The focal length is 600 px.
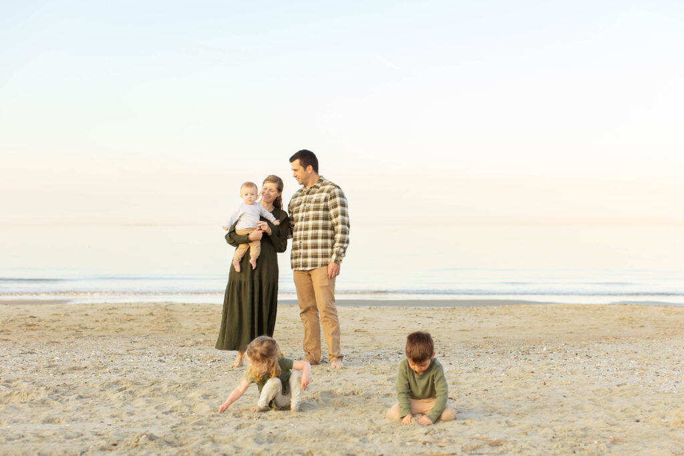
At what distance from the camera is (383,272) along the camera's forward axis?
25000 millimetres

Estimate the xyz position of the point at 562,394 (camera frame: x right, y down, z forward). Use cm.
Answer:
(182, 137, 493)

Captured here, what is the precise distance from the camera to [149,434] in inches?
147

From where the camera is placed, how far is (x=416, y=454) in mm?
3445

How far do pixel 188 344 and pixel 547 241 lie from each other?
147 ft

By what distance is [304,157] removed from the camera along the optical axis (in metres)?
6.02

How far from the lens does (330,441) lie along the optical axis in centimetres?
366

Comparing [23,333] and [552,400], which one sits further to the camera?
[23,333]

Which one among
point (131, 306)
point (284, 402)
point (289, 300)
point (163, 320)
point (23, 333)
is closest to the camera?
point (284, 402)

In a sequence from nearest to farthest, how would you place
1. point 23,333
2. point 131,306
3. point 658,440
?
point 658,440 < point 23,333 < point 131,306

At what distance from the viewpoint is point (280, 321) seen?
34.1 feet

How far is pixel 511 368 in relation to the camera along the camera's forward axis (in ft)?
19.8

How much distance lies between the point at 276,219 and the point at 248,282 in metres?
0.70

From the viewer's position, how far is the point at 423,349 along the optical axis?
3.93 meters

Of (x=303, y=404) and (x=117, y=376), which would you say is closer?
(x=303, y=404)

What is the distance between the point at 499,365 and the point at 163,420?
3586 millimetres

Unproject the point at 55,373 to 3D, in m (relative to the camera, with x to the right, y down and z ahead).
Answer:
(-2.71, 1.38, 5.64)

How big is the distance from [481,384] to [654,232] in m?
73.7

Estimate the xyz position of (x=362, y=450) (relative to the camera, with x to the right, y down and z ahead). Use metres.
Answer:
(0.12, 1.31, 3.52)

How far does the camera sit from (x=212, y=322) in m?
10.2

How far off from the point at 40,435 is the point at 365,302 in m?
11.4

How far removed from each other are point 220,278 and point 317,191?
54.4 feet

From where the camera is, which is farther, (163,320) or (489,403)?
(163,320)
